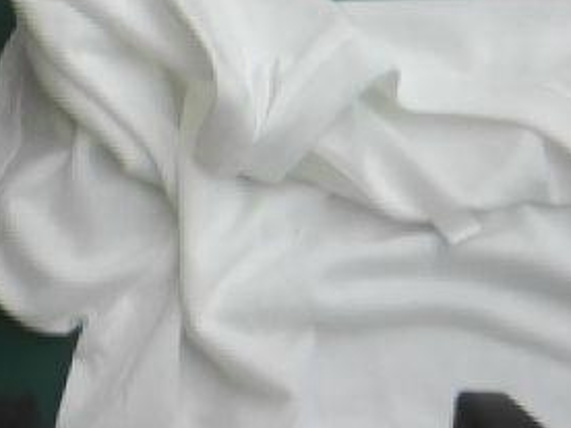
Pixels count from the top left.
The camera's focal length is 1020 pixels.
1. Depth of the spot at pixel (441, 176) from the viewer? A rough figure will do.
approx. 0.43 m
2. Judge whether the spot at pixel (528, 168) lies more than 0.3 m away from the camera.
yes
3. how far between the spot at pixel (530, 242) and the spot at pixel (286, 292)
A rough figure will do.
approx. 0.10 m
